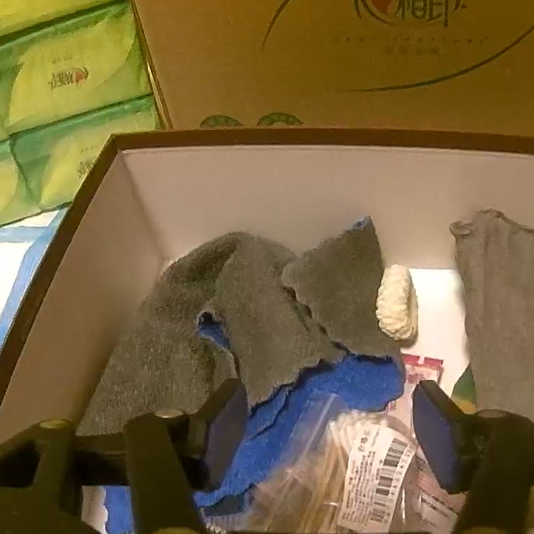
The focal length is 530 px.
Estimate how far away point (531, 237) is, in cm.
31.4
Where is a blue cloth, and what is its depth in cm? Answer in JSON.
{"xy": [348, 387], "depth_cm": 27.9}
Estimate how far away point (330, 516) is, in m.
0.220
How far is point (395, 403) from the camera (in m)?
0.278
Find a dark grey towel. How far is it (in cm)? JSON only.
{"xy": [218, 300], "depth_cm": 30.1}
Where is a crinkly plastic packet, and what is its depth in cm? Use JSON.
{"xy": [348, 477], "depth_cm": 22.4}
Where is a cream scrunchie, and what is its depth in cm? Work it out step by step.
Location: (395, 300)
Opposite edges: (396, 264), (396, 342)
Span in pixels = 342 - 264 = 78 px
Actual span ~ 4.8 cm
Depth = focal length * actual span / span in pixels = 530 * 4.8 / 78 = 32.6 cm
